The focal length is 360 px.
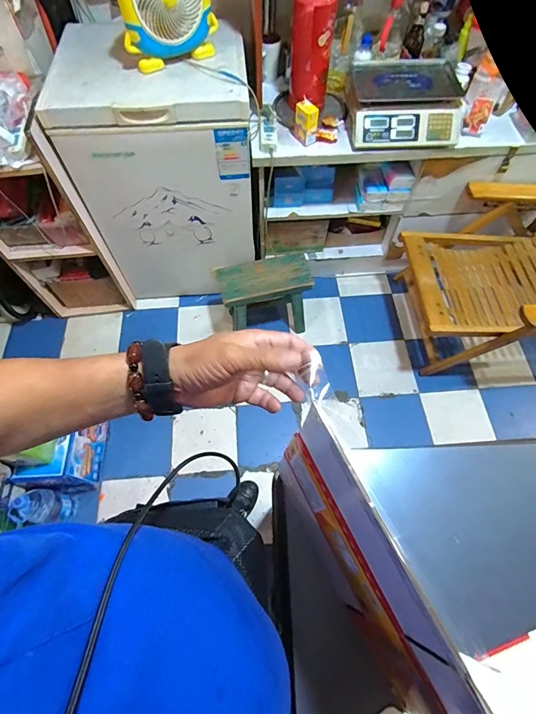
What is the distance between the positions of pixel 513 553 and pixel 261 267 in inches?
44.47

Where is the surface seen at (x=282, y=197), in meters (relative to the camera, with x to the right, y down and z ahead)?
(0.055, -0.603, 1.371)

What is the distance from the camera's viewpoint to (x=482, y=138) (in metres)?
1.20

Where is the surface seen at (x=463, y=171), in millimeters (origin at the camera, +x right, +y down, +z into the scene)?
(683, -651, 1268)

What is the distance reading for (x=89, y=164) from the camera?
1049mm

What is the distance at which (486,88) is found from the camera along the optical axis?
1.21 m

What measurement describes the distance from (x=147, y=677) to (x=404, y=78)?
5.101 ft

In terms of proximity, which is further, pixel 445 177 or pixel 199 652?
pixel 445 177

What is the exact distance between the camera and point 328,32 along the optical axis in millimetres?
1070

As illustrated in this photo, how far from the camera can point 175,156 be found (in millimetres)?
1056

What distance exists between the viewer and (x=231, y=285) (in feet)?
4.46

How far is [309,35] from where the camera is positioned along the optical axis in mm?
1056

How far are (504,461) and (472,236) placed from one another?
119.0 centimetres

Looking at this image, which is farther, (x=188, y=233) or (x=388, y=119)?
(x=188, y=233)

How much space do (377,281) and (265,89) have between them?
909 millimetres

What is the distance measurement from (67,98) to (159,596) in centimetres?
116.8

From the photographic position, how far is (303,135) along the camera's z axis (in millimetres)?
1156

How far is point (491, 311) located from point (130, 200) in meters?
1.35

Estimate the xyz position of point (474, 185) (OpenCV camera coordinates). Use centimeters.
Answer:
(74.0, -61.5, 129.5)

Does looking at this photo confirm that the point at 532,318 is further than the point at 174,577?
Yes

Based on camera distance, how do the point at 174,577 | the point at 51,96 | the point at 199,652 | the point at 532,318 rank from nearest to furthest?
the point at 199,652 → the point at 174,577 → the point at 51,96 → the point at 532,318

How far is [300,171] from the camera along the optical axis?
130.8 cm

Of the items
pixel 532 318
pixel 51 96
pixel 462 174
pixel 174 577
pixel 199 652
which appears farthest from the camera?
pixel 462 174
